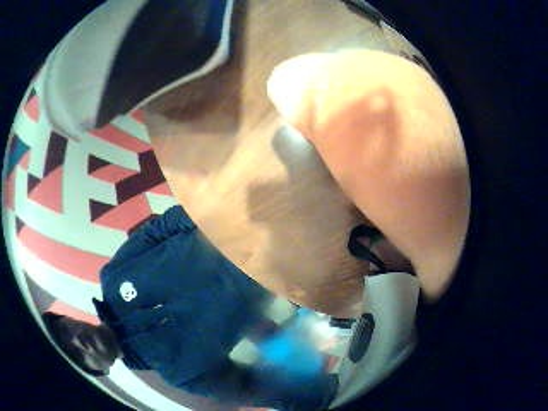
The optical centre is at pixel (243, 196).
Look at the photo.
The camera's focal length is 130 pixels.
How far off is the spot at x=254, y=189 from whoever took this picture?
4.8 inches.
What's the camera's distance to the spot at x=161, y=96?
5.5 inches.
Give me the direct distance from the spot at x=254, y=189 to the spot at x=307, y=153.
2.2 inches.
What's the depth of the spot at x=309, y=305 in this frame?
5.5 inches.
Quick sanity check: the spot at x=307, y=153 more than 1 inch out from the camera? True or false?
True.
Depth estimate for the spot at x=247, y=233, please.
5.8 inches.
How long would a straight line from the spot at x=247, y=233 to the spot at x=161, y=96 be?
8.7 inches.
